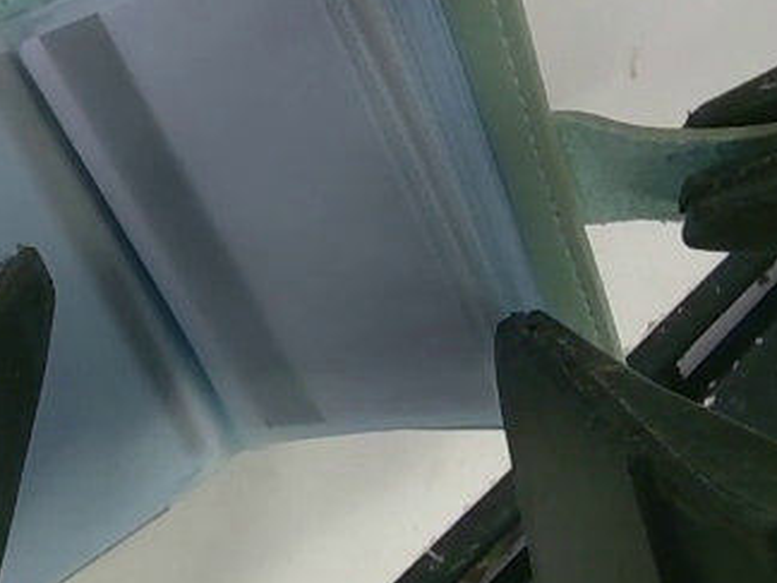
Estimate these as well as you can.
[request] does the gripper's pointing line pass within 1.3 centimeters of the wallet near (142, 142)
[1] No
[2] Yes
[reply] 1
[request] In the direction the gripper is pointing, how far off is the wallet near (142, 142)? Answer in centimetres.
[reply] 3 centimeters
